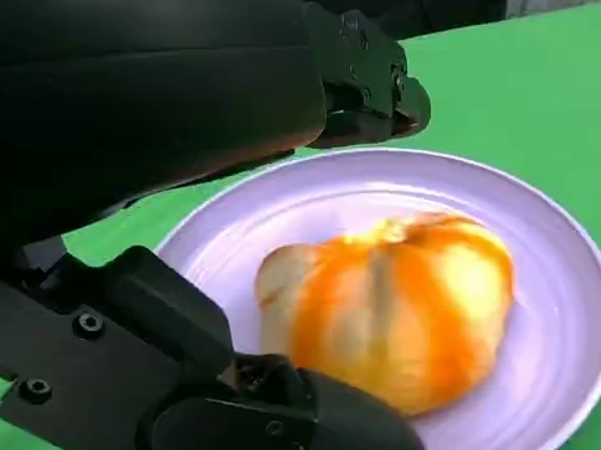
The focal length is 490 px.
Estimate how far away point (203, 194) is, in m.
0.31
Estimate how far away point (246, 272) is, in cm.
24.4
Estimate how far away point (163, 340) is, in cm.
8.9
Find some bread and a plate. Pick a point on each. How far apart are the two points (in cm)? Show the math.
Bread: pixel (394, 306), depth ~ 16.4 cm
Plate: pixel (566, 367), depth ~ 18.0 cm
Gap in the image plane ~ 7.0 cm
Depth gap = 18.0 - 16.4 = 1.6 cm
Total distance = sqrt(gap in the image plane**2 + depth gap**2) = sqrt(7.0**2 + 1.6**2) = 7.2 cm
